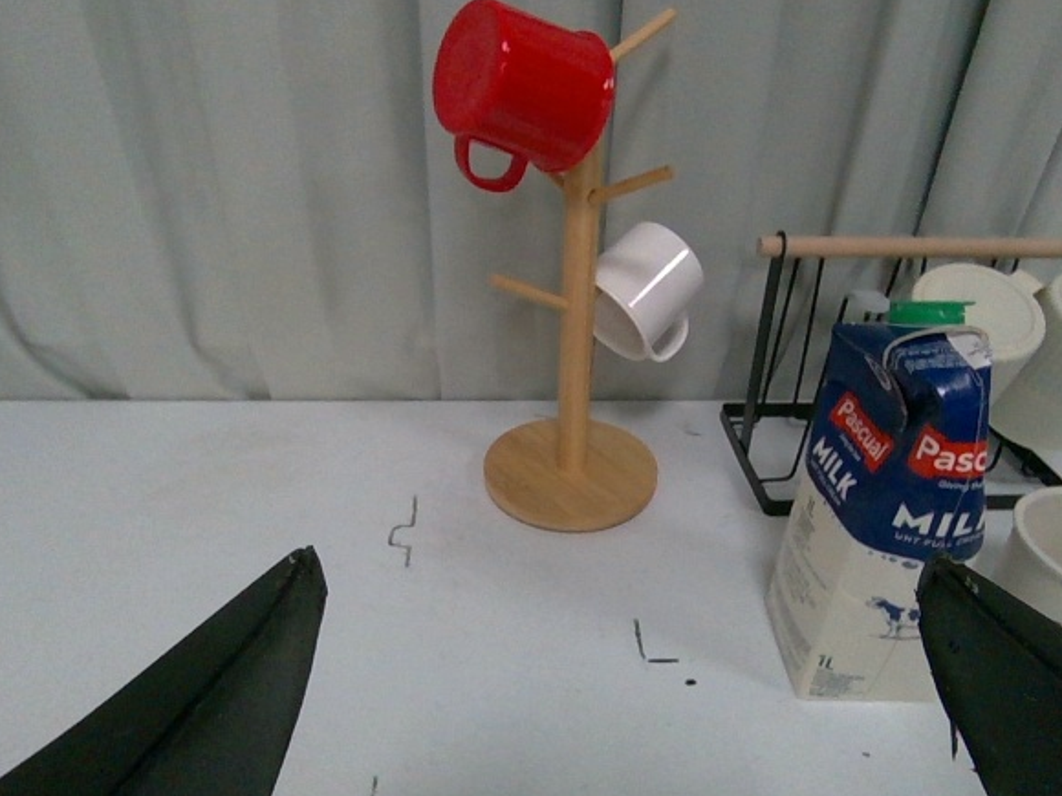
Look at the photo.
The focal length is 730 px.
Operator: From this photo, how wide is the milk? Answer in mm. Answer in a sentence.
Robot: Measured across, the milk comes to 90 millimeters.
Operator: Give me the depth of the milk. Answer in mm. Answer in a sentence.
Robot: From the lens, the milk is about 304 millimeters away.
